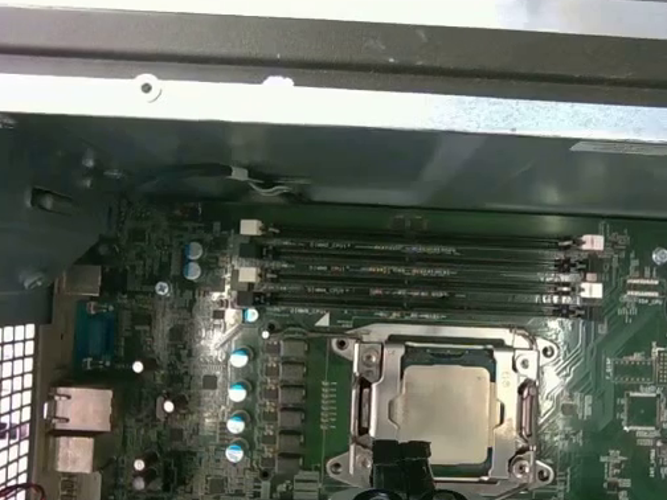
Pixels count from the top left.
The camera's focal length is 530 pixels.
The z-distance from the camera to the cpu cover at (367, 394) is 22.9 centimeters.
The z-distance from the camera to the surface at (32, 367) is 20.3 centimeters.
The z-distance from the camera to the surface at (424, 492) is 11.9 centimeters.
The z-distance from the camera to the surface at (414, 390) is 22.6 centimeters.
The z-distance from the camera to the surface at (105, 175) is 18.9 centimeters.
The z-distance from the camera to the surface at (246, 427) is 23.5 centimeters.
